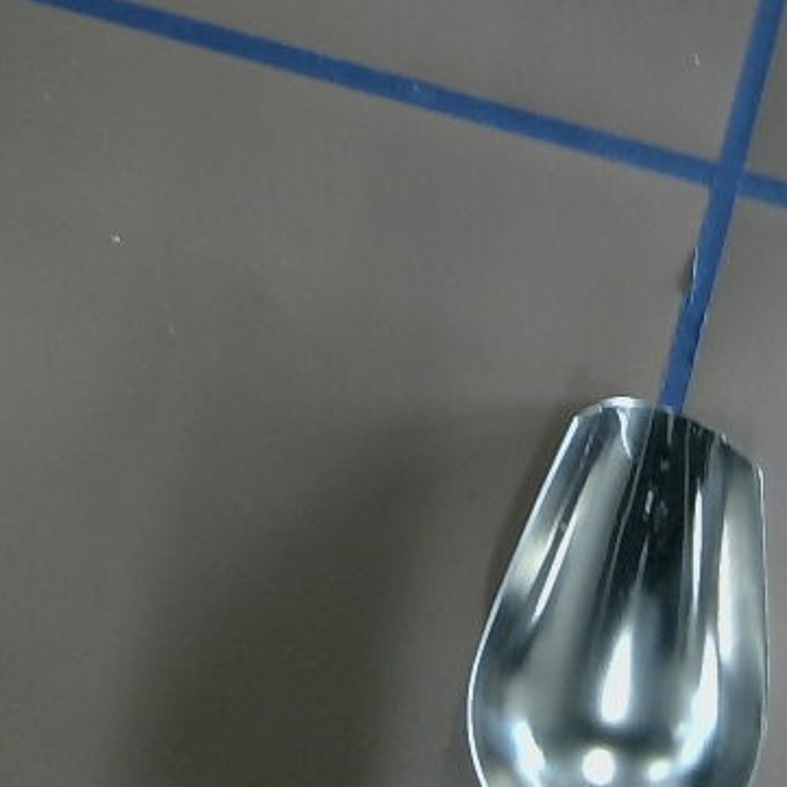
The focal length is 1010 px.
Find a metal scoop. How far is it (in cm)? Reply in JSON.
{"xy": [618, 676], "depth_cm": 33.7}
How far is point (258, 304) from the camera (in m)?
0.374
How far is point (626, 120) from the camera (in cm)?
38.5
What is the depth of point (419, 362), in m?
0.374
